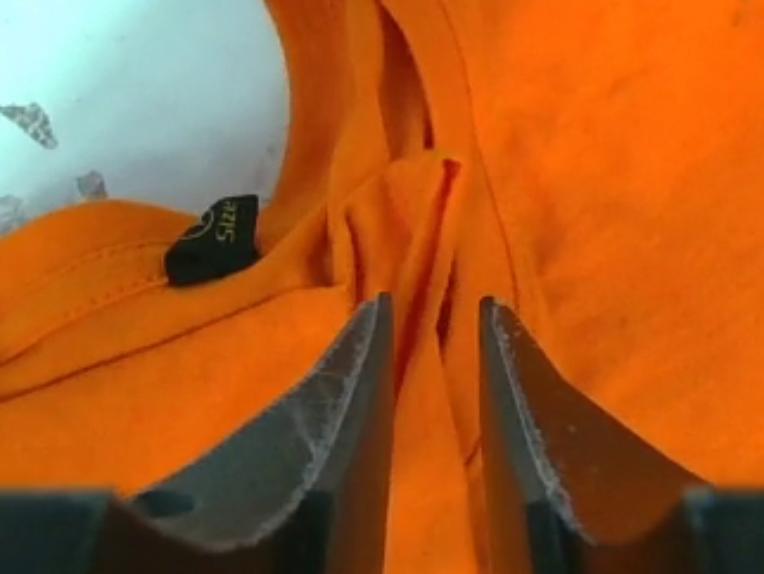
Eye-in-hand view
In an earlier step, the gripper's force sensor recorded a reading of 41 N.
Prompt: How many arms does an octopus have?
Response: Eight arms

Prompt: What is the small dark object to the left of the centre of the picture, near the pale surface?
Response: It is a black fabric size label attached to the garment.

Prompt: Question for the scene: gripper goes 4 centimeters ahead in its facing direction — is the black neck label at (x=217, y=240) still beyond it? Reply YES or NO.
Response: NO.

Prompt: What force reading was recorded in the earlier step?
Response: 41 N

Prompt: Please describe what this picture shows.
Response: The picture shows an open two-fingered gripper over a folded orange garment with a black label, with a pale surface visible at the upper left.

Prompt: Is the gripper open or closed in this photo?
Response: The gripper is open, with a gap between its two fingers.

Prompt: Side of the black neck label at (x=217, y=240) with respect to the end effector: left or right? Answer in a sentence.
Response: Pretty sure it's left.

